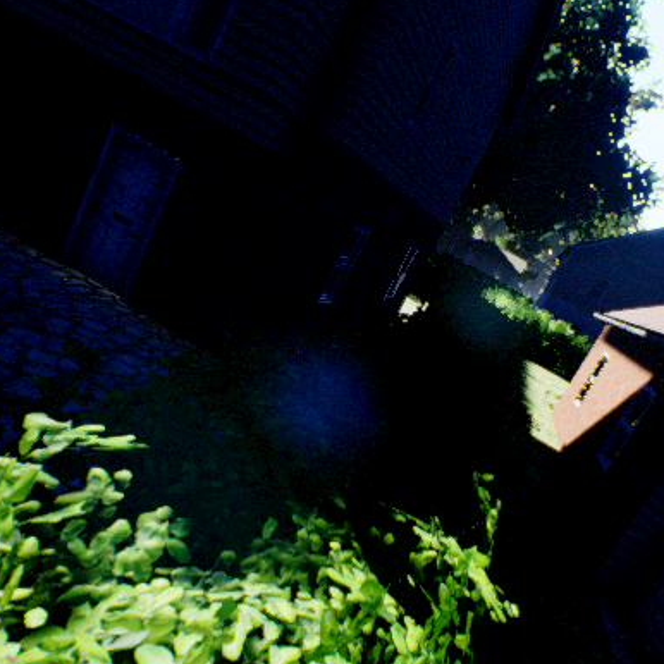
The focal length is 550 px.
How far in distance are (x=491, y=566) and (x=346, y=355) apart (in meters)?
4.68

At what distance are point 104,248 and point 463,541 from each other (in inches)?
320

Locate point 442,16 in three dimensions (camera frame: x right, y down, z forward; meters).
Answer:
(1.71, -4.73, 8.26)

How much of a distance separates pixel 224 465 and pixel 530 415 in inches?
569

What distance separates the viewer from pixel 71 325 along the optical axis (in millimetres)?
7328

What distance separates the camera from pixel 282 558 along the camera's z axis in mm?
1520

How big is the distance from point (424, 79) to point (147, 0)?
11.4 m

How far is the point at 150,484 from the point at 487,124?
15.4 meters

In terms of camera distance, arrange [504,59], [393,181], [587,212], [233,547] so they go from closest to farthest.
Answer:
[233,547]
[393,181]
[504,59]
[587,212]

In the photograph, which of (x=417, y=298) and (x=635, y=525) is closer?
(x=635, y=525)

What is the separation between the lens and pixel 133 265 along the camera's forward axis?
8.87 m

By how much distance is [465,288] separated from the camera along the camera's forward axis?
28.0 meters

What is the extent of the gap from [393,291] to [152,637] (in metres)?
14.7

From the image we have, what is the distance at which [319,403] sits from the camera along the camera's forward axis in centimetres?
264

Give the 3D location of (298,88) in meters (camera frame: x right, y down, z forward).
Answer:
(-0.36, -2.98, 7.02)

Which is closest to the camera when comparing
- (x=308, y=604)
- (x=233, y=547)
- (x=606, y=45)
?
(x=308, y=604)

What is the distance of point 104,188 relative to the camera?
8.92 m

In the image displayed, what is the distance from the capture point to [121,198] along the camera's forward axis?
8.85m

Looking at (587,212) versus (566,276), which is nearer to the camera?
(566,276)

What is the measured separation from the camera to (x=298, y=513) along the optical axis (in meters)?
1.61

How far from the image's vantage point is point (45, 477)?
4.23 ft

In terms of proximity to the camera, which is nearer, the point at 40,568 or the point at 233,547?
the point at 40,568

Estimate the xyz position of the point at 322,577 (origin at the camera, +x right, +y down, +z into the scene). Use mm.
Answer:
(-18, 683, 1530)
